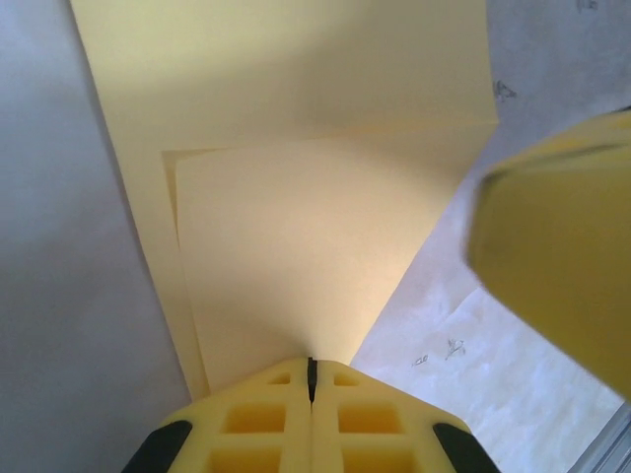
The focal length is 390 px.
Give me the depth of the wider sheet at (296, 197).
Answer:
I'd estimate 0.084 metres.
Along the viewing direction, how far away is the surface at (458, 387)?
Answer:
Maybe 0.132 metres.
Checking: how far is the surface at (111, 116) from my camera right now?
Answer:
The camera is 0.064 metres from the surface at (111, 116).
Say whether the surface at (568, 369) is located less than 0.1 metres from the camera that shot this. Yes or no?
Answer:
no
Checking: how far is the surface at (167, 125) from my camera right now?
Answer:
Roughly 0.069 metres from the viewpoint.
